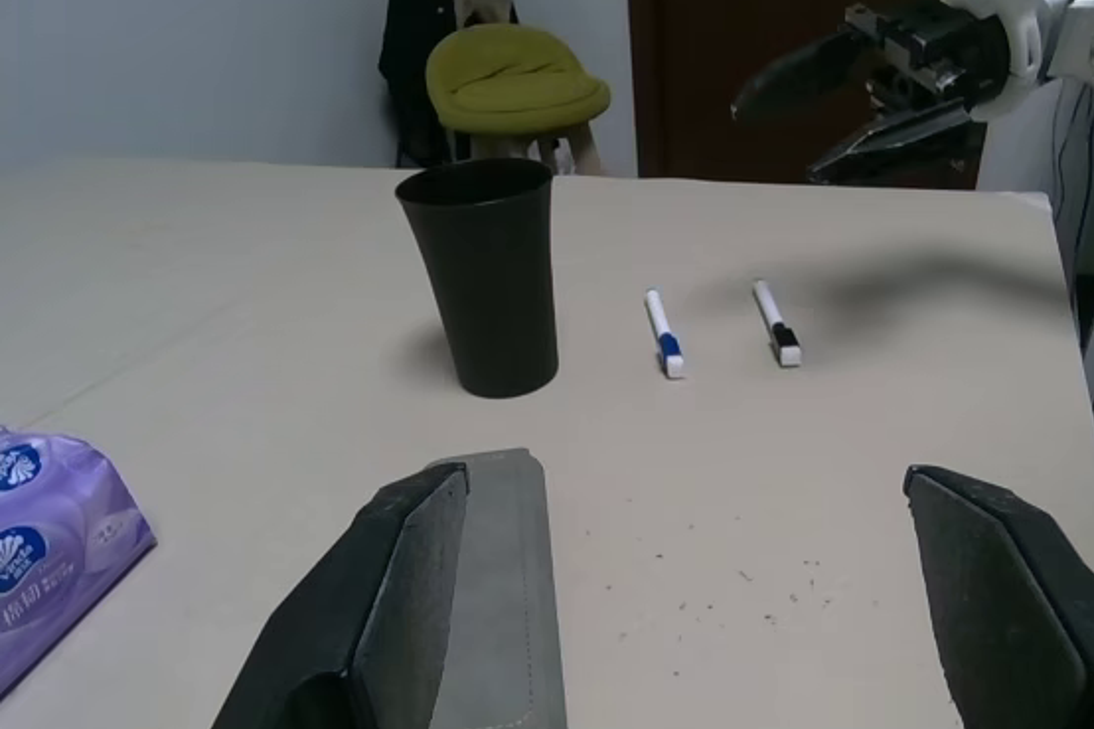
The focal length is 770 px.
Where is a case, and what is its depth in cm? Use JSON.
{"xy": [492, 599], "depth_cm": 27.9}
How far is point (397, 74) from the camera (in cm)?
198.3
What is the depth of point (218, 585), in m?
0.331
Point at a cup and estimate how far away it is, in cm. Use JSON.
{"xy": [480, 277], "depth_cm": 38.9}
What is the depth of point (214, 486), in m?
0.389
